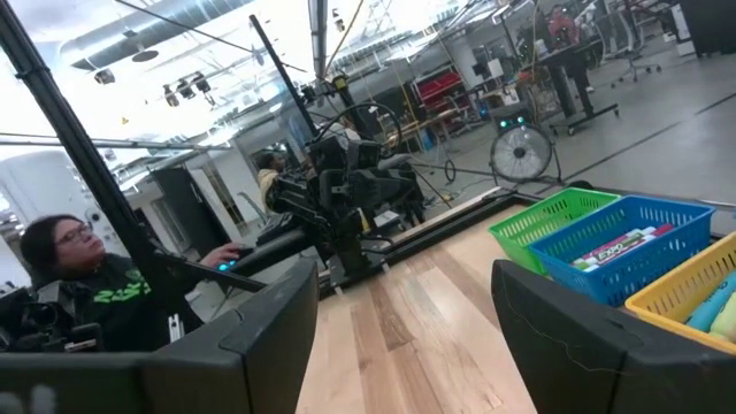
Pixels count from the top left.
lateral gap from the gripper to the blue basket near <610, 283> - Right 9.1 inches.
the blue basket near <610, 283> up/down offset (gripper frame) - Down 5.7 inches.
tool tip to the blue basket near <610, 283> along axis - 9.0 inches.
